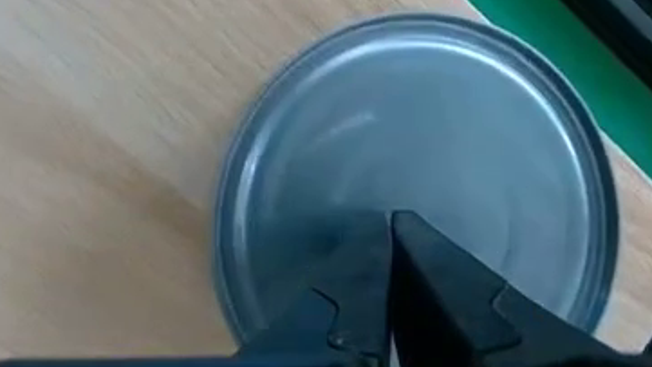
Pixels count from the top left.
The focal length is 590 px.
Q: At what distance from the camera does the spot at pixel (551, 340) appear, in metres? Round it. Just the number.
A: 0.06
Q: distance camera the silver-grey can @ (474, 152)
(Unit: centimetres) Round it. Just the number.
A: 14
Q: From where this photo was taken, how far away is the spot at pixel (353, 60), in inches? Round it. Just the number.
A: 5
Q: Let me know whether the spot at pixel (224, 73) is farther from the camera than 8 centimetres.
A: Yes.
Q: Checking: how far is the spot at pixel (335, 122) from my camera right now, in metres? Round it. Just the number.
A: 0.14
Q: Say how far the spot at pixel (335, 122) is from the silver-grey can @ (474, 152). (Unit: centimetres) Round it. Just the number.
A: 4
